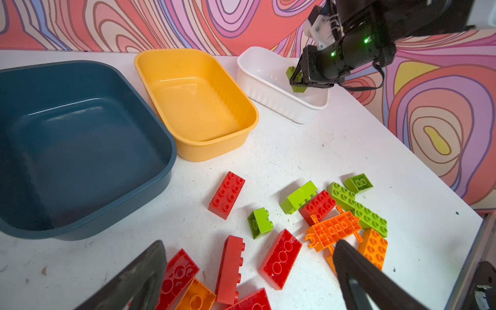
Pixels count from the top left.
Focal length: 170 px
**The lime green brick @ [341, 195] vs. the studs-up brick @ [223, 201]: which is farther from the gripper fingertips?
a. the lime green brick
b. the studs-up brick**
a

**Is the end effector's horizontal position to the left of the small green brick @ [303, 194]?
a. No
b. Yes**
b

